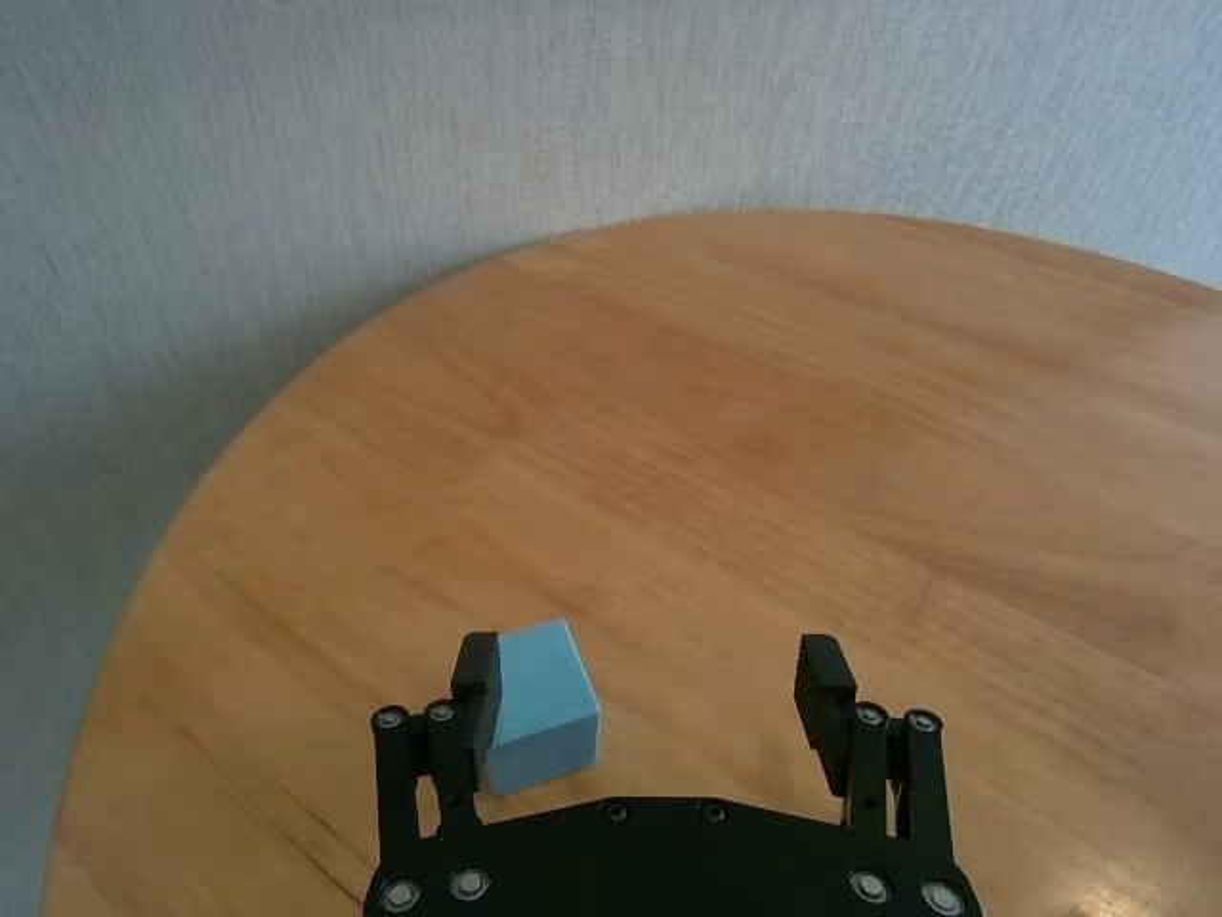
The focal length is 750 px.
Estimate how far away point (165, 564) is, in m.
0.256
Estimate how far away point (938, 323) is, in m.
0.388
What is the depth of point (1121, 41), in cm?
55.5
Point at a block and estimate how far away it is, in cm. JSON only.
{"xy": [545, 740], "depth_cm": 18.9}
